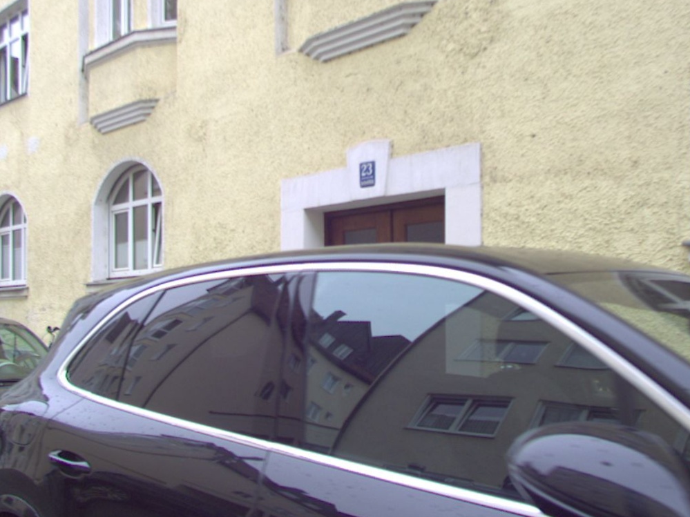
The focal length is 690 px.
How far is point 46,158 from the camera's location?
36.4 feet

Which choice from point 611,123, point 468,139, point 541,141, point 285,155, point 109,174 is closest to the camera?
point 611,123

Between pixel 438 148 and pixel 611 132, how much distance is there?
61.2 inches

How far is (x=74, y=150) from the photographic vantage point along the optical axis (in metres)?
10.5

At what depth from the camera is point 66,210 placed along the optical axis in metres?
10.6

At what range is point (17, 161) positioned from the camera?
38.5ft

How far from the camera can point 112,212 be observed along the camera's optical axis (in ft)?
33.4

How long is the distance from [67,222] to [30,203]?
131 centimetres

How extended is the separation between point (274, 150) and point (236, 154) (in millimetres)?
634

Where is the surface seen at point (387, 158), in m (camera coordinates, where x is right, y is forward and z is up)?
(0.39, 6.55, 0.91)

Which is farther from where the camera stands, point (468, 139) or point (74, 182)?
point (74, 182)

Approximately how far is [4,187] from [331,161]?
7571 mm

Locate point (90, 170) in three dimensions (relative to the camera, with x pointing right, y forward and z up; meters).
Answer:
(-3.73, 10.18, 1.25)

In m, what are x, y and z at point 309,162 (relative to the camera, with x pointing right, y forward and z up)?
(-0.37, 7.26, 0.97)

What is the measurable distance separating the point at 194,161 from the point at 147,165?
975mm

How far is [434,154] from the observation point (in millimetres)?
6216

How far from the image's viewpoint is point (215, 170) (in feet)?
27.2

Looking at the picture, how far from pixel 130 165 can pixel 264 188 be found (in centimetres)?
299

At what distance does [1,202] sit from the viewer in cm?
1235

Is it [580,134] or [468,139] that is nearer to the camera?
[580,134]

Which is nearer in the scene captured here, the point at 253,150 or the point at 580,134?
the point at 580,134

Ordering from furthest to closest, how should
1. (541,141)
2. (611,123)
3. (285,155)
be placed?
(285,155)
(541,141)
(611,123)

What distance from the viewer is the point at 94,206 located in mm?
10110
